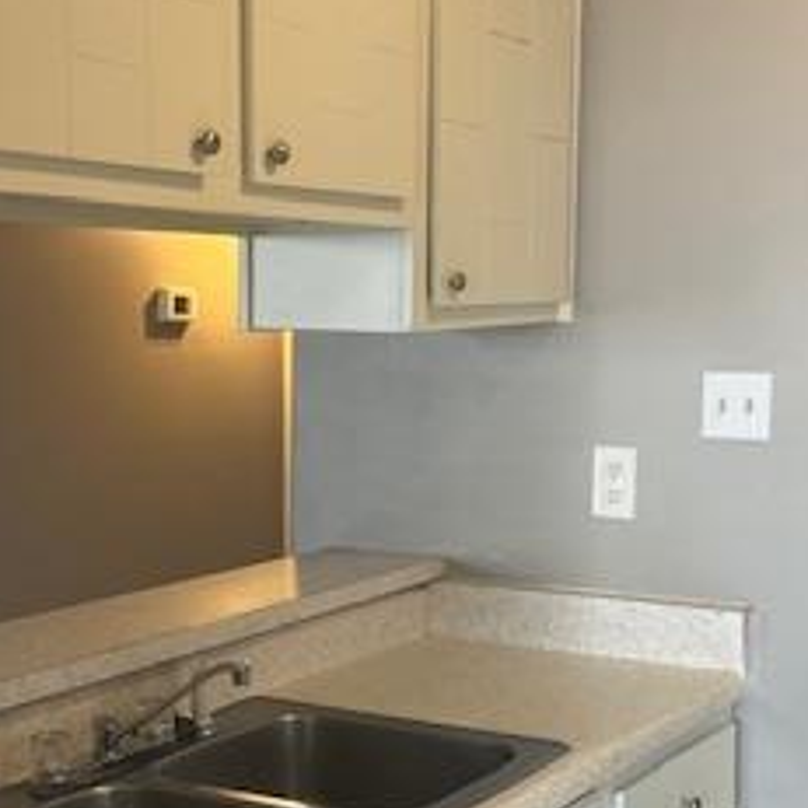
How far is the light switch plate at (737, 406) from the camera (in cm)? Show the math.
Opposite edges: (700, 406), (773, 406)
Real span ≈ 11.6 cm
Apparent span = 773 - 700 = 73 px
Focal length ≈ 1580 px
Distance = focal length × real span / apparent span = 1580 × 11.6 / 73 = 251.1 cm
